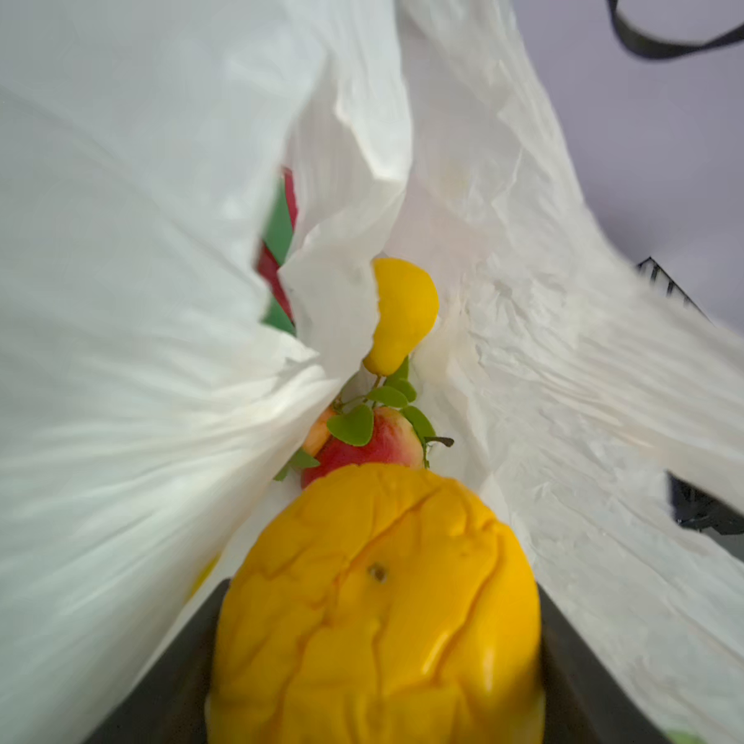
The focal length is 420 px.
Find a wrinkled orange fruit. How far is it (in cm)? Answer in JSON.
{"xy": [379, 624], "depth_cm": 6.4}
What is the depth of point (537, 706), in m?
0.072
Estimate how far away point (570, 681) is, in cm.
6.6
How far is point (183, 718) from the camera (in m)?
0.068
